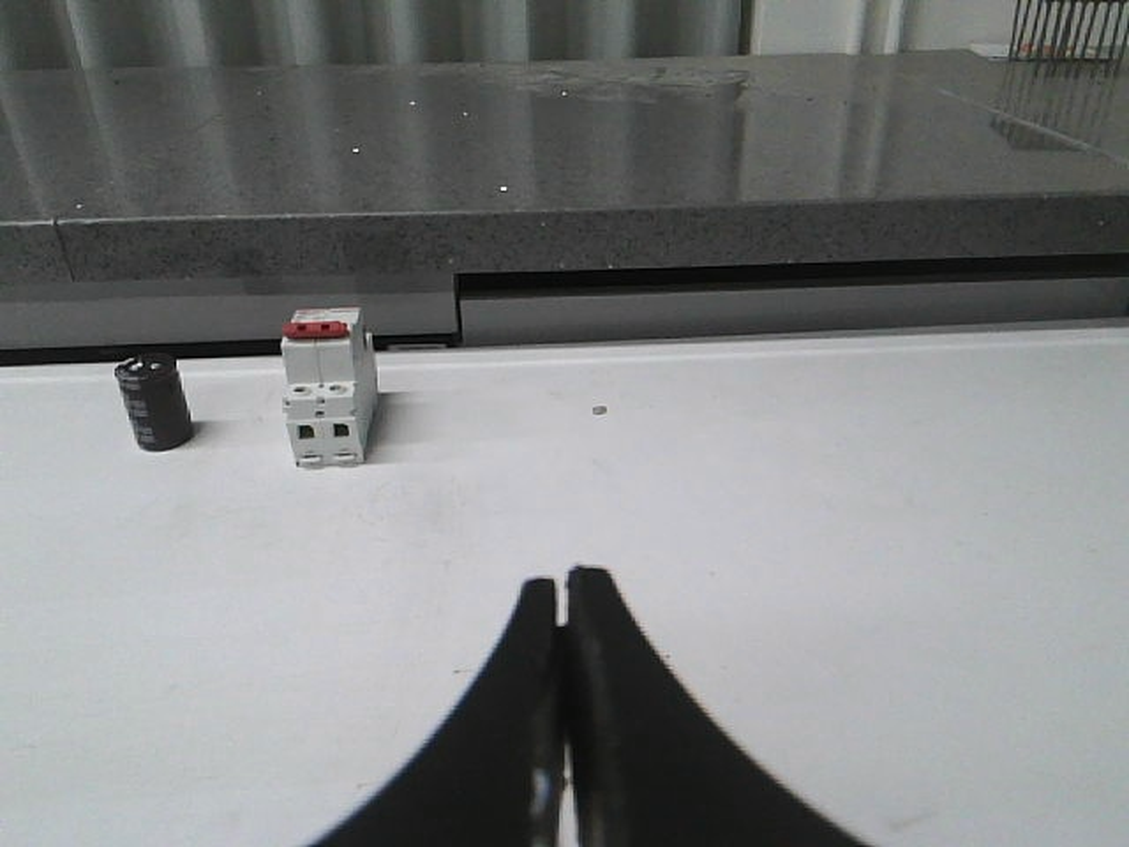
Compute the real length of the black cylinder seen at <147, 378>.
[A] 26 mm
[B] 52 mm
[B]
